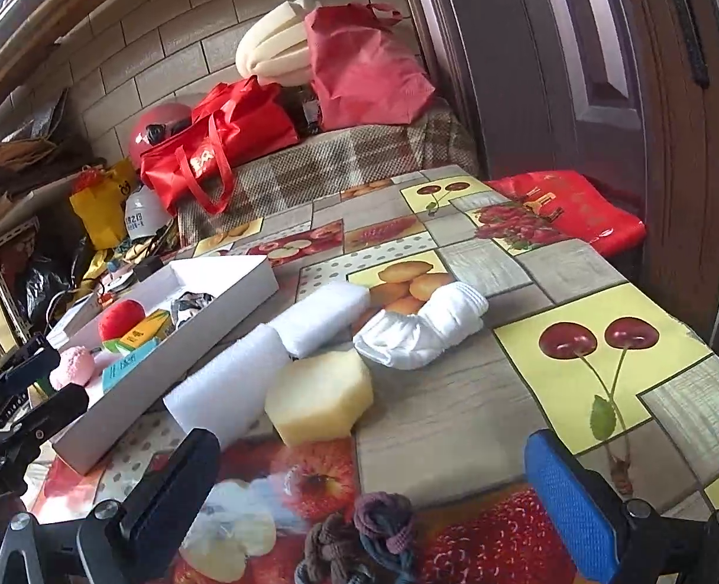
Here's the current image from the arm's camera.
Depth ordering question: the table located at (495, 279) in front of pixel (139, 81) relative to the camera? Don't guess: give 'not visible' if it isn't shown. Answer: Yep
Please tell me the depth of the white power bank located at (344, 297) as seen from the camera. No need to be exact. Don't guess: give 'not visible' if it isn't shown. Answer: not visible
